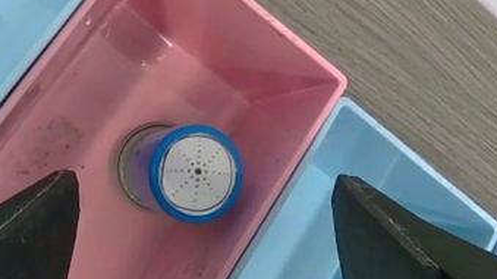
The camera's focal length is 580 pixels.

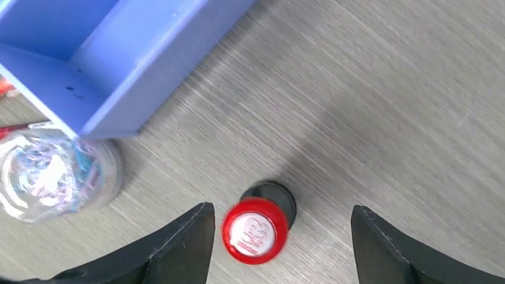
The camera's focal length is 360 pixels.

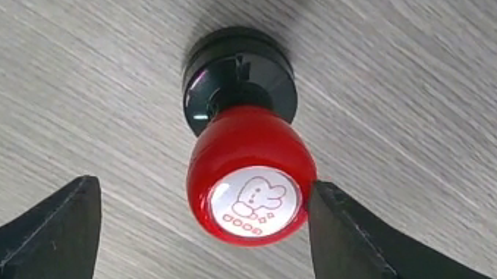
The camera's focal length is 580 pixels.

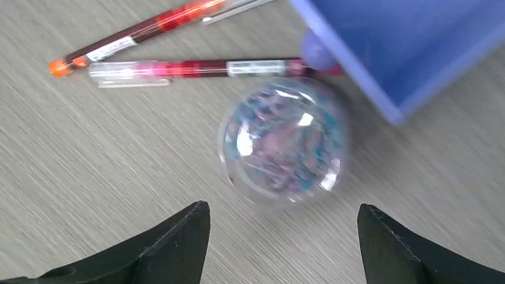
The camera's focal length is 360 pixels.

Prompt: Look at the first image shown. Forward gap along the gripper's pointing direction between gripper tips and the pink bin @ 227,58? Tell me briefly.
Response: Approximately 6.6 centimetres.

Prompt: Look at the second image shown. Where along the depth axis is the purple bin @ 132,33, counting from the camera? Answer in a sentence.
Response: The camera is 25.1 centimetres from the purple bin @ 132,33.

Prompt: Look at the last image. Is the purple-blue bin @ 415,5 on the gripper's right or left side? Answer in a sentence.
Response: Pretty sure it's right.

